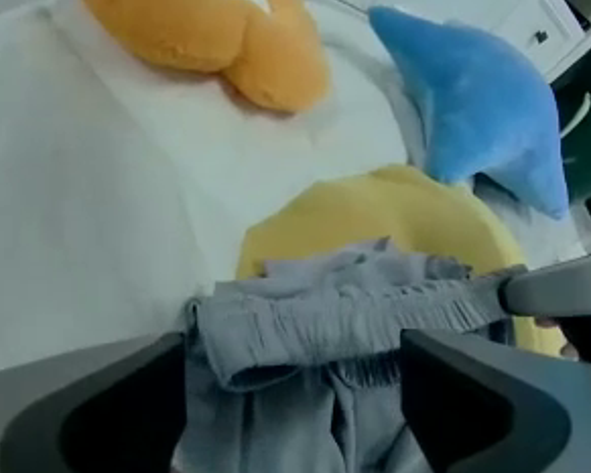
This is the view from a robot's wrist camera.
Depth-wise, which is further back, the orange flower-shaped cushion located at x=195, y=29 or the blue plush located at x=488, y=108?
the blue plush
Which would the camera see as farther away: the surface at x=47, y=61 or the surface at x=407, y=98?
the surface at x=407, y=98
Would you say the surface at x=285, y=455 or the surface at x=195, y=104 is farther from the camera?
the surface at x=195, y=104
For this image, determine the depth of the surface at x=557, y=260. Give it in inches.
about 15.1 inches
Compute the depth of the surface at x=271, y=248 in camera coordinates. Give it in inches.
about 8.0 inches
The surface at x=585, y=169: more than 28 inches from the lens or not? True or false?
true
